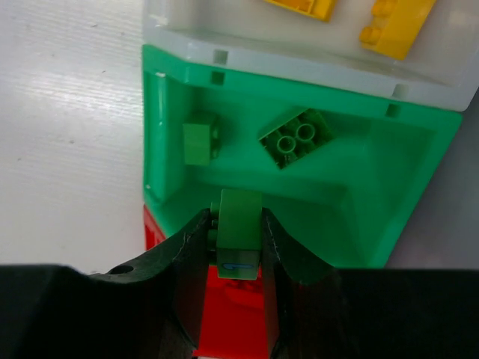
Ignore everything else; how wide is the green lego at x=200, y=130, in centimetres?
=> 2.5 centimetres
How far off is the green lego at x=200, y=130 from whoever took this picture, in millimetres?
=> 206 millimetres
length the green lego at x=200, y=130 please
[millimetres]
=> 39 millimetres
